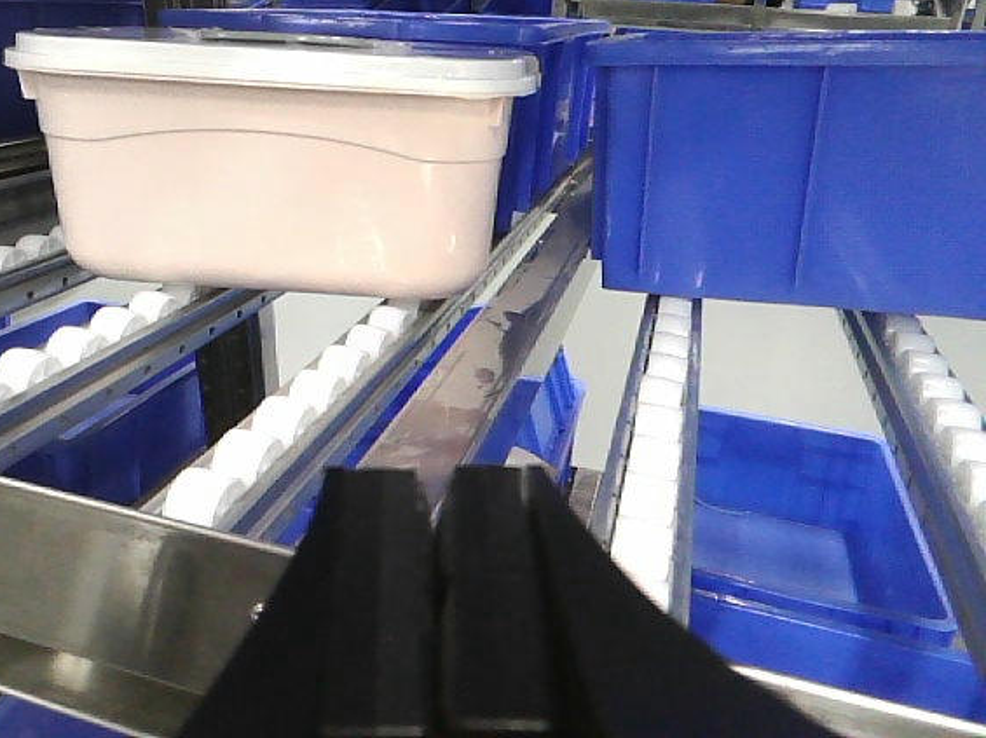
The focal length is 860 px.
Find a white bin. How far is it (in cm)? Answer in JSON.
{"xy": [269, 164], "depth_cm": 50.9}
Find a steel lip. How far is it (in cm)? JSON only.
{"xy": [44, 545], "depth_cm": 30.1}
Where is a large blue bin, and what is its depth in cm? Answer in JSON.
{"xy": [793, 164], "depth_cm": 55.1}
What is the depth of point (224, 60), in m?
0.47
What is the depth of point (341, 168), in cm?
50.8
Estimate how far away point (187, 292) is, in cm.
56.4
